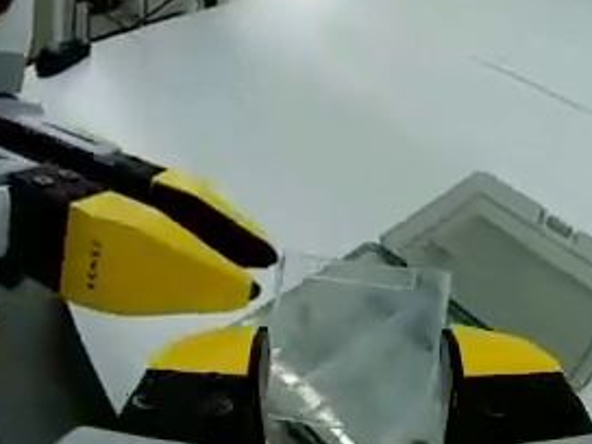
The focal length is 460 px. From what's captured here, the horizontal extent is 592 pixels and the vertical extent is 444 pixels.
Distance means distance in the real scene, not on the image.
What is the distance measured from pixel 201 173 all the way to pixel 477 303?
0.28 meters

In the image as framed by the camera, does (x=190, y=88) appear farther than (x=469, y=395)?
Yes

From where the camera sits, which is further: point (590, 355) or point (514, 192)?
point (514, 192)

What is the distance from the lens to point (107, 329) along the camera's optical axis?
30.7 cm

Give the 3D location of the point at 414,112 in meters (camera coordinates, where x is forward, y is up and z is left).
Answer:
(0.491, 0.121, -0.133)

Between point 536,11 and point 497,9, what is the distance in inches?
3.64

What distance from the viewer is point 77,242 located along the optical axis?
87 millimetres

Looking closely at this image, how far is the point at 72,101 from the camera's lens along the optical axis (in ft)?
1.79

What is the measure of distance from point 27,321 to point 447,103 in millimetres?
478

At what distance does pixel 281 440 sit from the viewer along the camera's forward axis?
0.812ft

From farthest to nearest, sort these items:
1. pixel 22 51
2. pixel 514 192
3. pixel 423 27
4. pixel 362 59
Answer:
pixel 423 27, pixel 362 59, pixel 514 192, pixel 22 51

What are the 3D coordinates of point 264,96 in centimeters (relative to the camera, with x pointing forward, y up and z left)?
(53.0, 14.7, 3.8)

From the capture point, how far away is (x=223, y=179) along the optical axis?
42.3cm

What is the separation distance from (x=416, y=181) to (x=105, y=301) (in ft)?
1.16

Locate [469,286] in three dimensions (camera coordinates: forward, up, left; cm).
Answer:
(28.0, -4.4, -10.9)

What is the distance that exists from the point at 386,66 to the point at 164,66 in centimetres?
31.2

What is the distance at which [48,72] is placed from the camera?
609 millimetres

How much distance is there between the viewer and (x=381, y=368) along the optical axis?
12.7 centimetres

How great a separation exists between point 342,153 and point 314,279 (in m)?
0.33

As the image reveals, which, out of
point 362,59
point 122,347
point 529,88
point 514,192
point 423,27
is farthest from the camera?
point 423,27

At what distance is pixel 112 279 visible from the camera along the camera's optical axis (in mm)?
91

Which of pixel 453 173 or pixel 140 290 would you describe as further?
pixel 453 173

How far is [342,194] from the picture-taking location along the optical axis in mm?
401
